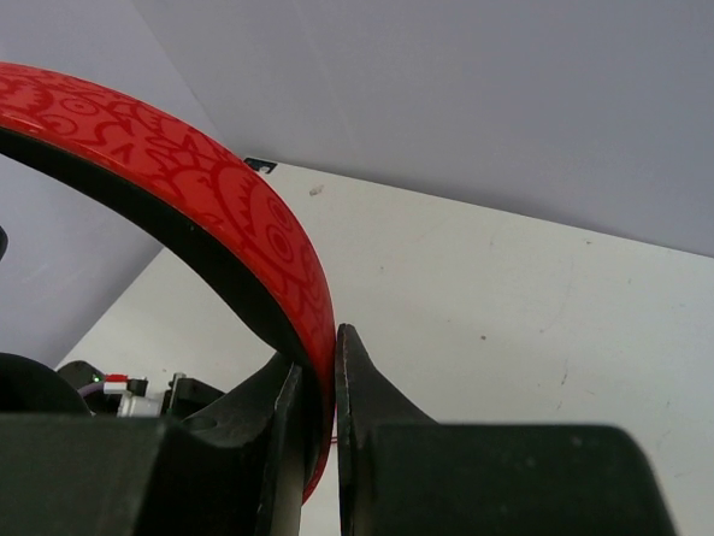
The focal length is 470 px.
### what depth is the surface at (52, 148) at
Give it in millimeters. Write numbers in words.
eighty-six millimetres

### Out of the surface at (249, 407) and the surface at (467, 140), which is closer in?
the surface at (249, 407)

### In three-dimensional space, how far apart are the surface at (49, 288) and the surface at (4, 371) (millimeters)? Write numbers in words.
eight hundred fifty-eight millimetres

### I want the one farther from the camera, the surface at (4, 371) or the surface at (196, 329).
the surface at (196, 329)

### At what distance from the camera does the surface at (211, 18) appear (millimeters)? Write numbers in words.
eight hundred eight millimetres

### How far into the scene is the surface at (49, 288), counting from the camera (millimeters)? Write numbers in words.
eight hundred eighty-eight millimetres

